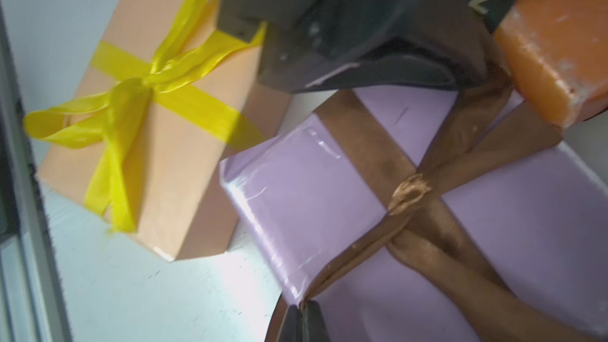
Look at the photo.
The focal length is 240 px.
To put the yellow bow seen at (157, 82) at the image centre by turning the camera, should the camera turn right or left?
Left.

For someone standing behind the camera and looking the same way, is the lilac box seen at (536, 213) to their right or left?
Right.

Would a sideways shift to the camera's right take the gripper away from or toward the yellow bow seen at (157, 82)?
Away from.

